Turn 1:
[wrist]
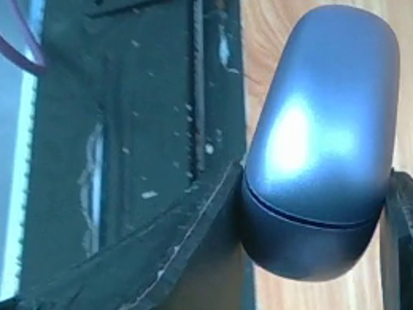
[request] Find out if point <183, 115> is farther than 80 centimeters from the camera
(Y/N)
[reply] N.
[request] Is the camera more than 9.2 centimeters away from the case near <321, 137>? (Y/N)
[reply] Y.
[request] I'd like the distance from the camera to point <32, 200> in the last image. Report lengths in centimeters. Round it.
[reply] Roughly 47 centimeters.
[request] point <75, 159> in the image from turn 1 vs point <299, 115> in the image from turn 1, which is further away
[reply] Point <75, 159> in the image from turn 1.
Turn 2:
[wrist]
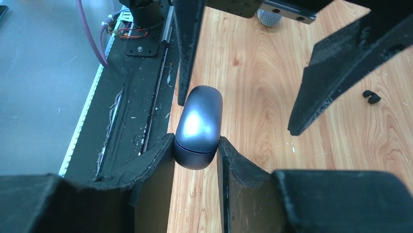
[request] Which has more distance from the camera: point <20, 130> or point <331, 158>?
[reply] Point <20, 130>.
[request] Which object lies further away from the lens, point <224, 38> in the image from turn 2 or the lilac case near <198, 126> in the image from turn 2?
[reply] Point <224, 38> in the image from turn 2.
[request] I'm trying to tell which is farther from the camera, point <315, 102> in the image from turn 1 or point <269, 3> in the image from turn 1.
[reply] Point <269, 3> in the image from turn 1.
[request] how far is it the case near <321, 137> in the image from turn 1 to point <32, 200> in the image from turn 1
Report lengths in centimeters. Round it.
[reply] Roughly 38 centimeters.
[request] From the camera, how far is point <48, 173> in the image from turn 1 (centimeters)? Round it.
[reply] Roughly 47 centimeters.
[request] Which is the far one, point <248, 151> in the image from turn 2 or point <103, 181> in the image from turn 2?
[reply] Point <248, 151> in the image from turn 2.
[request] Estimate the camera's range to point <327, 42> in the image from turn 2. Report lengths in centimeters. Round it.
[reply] Roughly 15 centimeters.
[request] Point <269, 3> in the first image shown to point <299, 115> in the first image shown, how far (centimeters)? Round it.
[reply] Roughly 34 centimeters.
